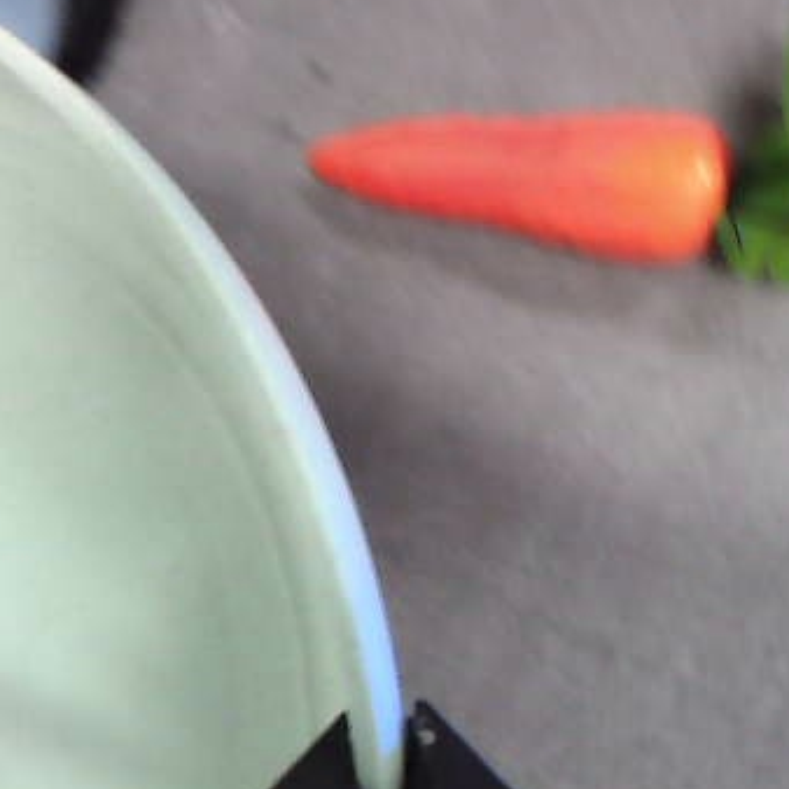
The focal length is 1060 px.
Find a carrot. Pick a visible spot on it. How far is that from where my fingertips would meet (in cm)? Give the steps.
Where the fingertips would meet: at (387, 738), depth ≈ 13.3 cm
Carrot: at (612, 183), depth ≈ 31.1 cm
Forward = object depth - fingertip depth = 31.1 - 13.3 = 17.8 cm
Right of the fingertips ≈ 6.6 cm
Down from the fingertips ≈ -12.7 cm
Total distance = sqrt(forward^2 + right^2 + down^2) = sqrt(17.8^2 + 6.6^2 + (-12.7)^2) = 22.8 cm
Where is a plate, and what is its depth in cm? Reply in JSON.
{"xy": [5, 594], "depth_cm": 17.9}
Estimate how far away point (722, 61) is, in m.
0.342
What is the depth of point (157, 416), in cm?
14.9
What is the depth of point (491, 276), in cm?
35.4
